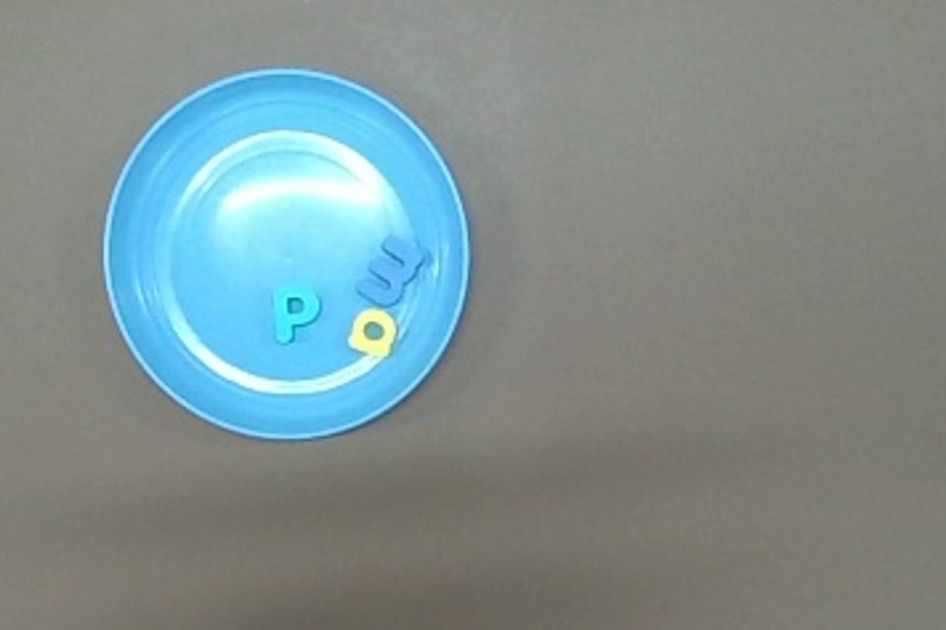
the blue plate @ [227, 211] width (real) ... 20.0 centimetres
